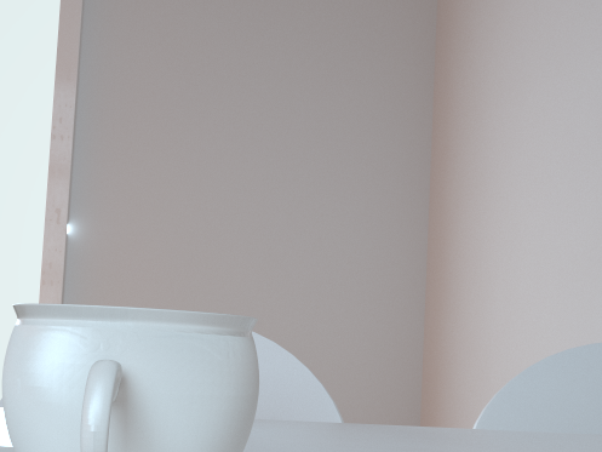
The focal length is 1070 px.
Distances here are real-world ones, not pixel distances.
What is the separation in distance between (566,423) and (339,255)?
2177 millimetres

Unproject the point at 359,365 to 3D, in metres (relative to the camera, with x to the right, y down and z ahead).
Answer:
(0.18, 0.43, 3.31)

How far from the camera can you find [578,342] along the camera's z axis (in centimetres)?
225

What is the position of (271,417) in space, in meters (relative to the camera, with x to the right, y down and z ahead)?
(-0.03, 0.20, 1.12)

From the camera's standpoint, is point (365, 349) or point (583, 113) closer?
point (583, 113)

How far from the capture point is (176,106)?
3307 millimetres

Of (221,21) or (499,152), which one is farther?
(221,21)

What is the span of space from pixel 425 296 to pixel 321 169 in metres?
0.51

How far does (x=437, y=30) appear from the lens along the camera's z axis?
11.3 feet

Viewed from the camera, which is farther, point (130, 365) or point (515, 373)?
point (515, 373)

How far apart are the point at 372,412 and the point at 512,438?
2.39m

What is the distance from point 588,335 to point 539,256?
12.8 inches

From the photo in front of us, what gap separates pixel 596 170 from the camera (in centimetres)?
223

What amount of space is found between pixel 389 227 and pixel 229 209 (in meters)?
0.51

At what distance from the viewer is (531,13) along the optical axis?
8.73ft

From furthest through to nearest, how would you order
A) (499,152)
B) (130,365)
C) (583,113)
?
(499,152) → (583,113) → (130,365)

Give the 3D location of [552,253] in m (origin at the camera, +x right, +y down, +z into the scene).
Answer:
(0.56, 0.06, 2.41)

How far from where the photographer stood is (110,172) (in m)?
3.25

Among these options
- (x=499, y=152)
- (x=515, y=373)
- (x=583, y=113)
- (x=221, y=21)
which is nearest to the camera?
(x=583, y=113)

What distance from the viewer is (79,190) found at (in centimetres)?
323

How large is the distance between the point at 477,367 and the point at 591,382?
1660 mm

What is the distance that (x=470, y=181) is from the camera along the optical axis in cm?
302

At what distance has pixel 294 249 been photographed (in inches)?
131
